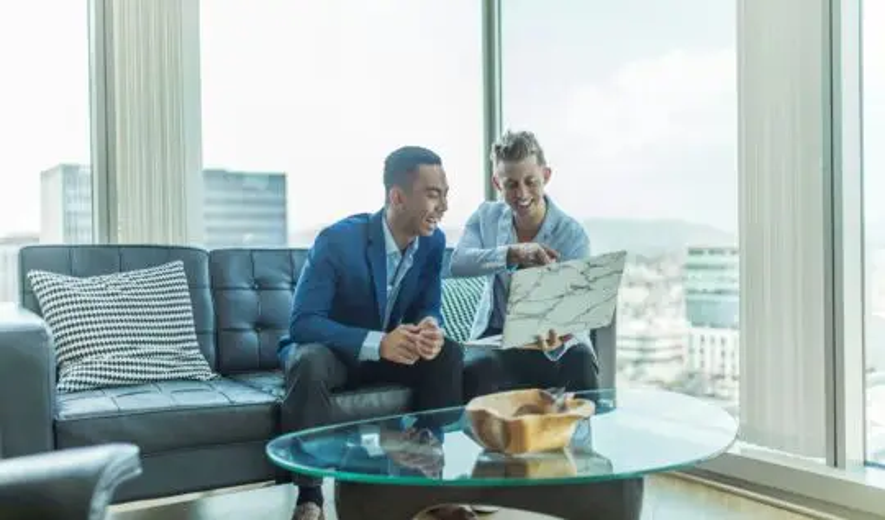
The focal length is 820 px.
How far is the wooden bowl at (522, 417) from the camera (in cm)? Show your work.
Opposite edges: (467, 422), (595, 409)
True span ≈ 23.4 cm
Apparent span = √((595 − 467)² + (422 − 409)²) = 129 px
Distance from the camera = focal length × true span ÷ apparent span = 820 × 23.4 ÷ 129 = 148.7 cm
